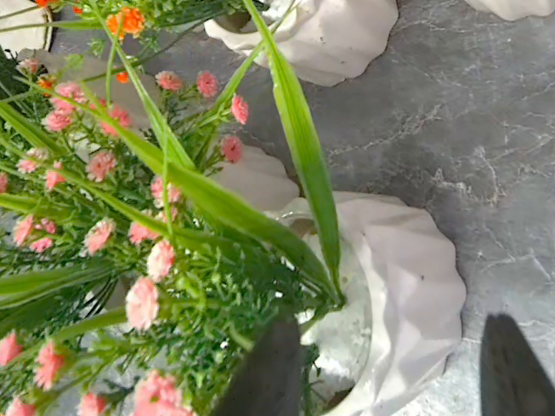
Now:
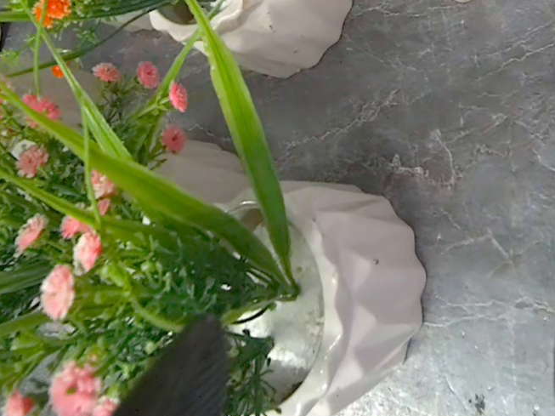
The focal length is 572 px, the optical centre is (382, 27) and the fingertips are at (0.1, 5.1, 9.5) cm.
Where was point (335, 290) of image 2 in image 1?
[383, 304]
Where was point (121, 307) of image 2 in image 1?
[194, 318]
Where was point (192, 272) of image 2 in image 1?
[255, 284]
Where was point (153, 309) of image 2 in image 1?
[223, 321]
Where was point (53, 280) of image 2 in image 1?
[139, 292]
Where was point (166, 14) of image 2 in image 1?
[221, 22]
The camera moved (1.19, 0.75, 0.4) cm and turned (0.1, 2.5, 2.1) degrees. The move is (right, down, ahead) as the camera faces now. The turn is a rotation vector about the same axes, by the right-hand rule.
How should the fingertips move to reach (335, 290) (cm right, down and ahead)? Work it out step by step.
Match in image 1: (383, 304)
Lens distortion: small
Corrected for the turn = (383, 304) rotated by (-0.1, -2.5, -2.1) degrees = (368, 306)
Disparity in x = 368 − 335 = 33 px
Pixels from centre = 368 − 382 = -14 px
Depth = (focal length × move right − pixels from centre × move ahead) ÷ disparity = (572 × 1.19 − (-14) × 0.4) ÷ 33 = (680.68 − (-5.6)) ÷ 33 = 686.28 ÷ 33 = 20.8 cm
Right of the camera ≈ -1.7 cm
Down from the camera ≈ 8.9 cm
From the fingertips = (right, down, depth) − fingertips = (-1.7, 8.9, 20.8) − (0.1, 5.1, 9.5) = (-1.8, 3.8, 11.3) cm
Between the fingers? no
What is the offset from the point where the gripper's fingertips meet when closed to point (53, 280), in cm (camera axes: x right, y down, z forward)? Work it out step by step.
Match in image 1: (139, 292)
Lens distortion: small
Corrected for the turn = (139, 292) rotated by (-0.1, -2.5, -2.1) degrees = (119, 308)
Disparity in x = 119 − 53 = 66 px
Pixels from centre = 119 − 382 = -263 px
Depth = (focal length × move right − pixels from centre × move ahead) ÷ disparity = (572 × 1.19 − (-263) × 0.4) ÷ 66 = (680.68 − (-105.2)) ÷ 66 = 785.88 ÷ 66 = 11.9 cm
Right of the camera ≈ -6.9 cm
Down from the camera ≈ 4.9 cm
From the fingertips = (right, down, depth) − fingertips = (-6.9, 4.9, 11.9) − (0.1, 5.1, 9.5) = (-7.0, -0.2, 2.4) cm
Between the fingers? no
